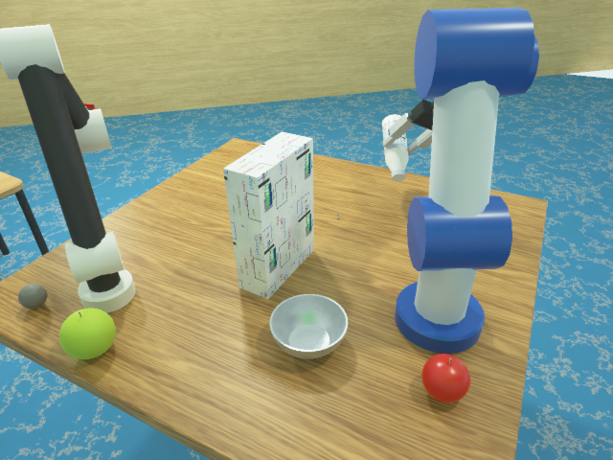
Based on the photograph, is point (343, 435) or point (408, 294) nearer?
point (343, 435)

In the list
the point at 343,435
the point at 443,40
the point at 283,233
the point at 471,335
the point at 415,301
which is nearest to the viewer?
the point at 443,40

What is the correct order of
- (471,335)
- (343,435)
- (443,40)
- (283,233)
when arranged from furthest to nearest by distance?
1. (283,233)
2. (471,335)
3. (343,435)
4. (443,40)

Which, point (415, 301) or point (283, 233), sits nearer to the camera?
point (415, 301)

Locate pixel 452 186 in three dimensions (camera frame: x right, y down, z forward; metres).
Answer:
(0.188, -0.056, 0.569)

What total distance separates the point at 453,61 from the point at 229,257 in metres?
0.54

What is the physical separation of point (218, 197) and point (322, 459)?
0.68 metres

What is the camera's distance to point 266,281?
29.44 inches

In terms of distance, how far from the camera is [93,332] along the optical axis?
2.089 feet

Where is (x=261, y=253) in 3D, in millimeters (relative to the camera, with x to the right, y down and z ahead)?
(-72, 38, 717)

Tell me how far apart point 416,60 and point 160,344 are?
562 mm

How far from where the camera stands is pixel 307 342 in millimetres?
684

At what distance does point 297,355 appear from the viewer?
0.63 metres

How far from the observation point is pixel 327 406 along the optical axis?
0.60 m

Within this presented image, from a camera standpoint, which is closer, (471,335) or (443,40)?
(443,40)

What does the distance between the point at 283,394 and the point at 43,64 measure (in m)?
0.58

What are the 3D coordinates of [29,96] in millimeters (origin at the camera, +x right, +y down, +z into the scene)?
(-400, -193, 637)

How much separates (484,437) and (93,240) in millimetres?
631

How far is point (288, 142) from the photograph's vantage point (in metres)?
0.74

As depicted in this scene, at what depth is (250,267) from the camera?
0.75 metres

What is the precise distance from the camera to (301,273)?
2.716 feet

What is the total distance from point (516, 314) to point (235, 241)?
1.583ft

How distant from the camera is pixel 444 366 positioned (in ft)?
1.90
